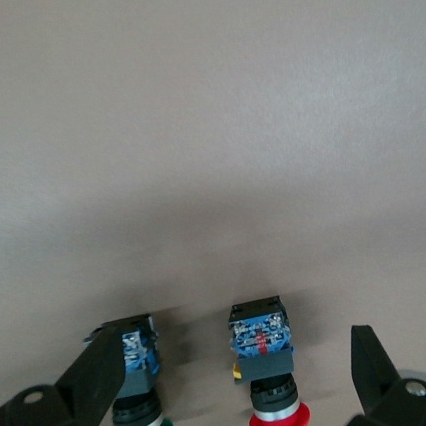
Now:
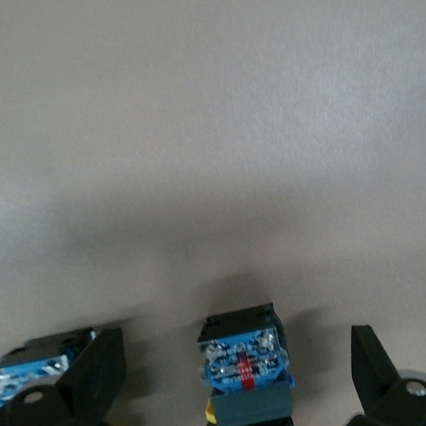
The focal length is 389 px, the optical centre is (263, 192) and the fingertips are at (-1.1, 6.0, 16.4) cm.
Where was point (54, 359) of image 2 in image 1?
[130, 334]
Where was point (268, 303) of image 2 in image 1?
[276, 295]
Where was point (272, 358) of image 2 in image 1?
[279, 333]
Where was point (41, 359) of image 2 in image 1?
[122, 333]
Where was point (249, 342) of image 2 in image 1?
[263, 322]
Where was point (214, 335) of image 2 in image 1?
[239, 318]
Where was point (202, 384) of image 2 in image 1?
[231, 351]
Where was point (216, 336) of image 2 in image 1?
[240, 318]
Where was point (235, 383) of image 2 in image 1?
[254, 350]
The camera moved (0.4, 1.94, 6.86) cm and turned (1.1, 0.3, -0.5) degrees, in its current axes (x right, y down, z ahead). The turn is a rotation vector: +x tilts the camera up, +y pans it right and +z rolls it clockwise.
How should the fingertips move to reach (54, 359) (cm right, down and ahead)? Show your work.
Match in image 1: (130, 334)
Lens distortion: small
Corrected for the turn = (130, 334) rotated by (-1.1, -0.3, 0.5) degrees = (125, 342)
Parallax in x = 125 - 54 = 71 px
Pixels from centre = 125 - 263 = -138 px
Depth = (focal length · move right - pixels from centre · move ahead) / parallax = (389 · 0.4 - (-138) · 6.86) / 71 = (155.6 - (-946.68)) / 71 = 1102.28 / 71 = 15.5 cm
Right of the camera ≈ -8.4 cm
Down from the camera ≈ 6.8 cm
From the fingertips = (right, down, depth) - fingertips = (-8.4, 6.8, 15.5) - (-1.1, 6.0, 16.4) = (-7.3, 0.8, -0.9) cm
Between the fingers? no
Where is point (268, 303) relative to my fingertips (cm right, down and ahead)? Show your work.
Match in image 1: (276, 295)
Lens distortion: small
Corrected for the turn = (276, 295) rotated by (-1.1, -0.3, 0.5) degrees = (273, 303)
Parallax in x = 273 - 268 = 5 px, too small to triangulate
Depth by eye ≈ 18.2 cm
Right of the camera = (x - centre x) · depth / focal length = (268 - 263) · 18.2 / 389 = 0.2 cm
Down from the camera = (y - centre y) · depth / focal length = (303 - 192) · 18.2 / 389 = 5.2 cm
From the fingertips = (right, down, depth) - fingertips = (0.2, 5.2, 18.2) - (-1.1, 6.0, 16.4) = (1.3, -0.8, 1.8) cm
Between the fingers? no
